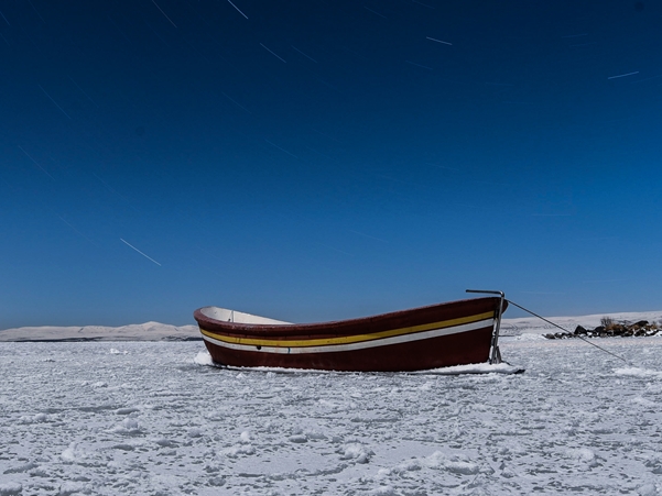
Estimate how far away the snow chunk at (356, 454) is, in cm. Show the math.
Edge pixels: (340, 448), (372, 457)
True size ~ 33.7 cm
Size in the image = sqrt((372 - 340)**2 + (457 - 448)**2) = 33 px
Focal length ~ 600 px
Distance from the camera = focal length * true size / size in the image = 600 * 33.7 / 33 = 612.7 cm
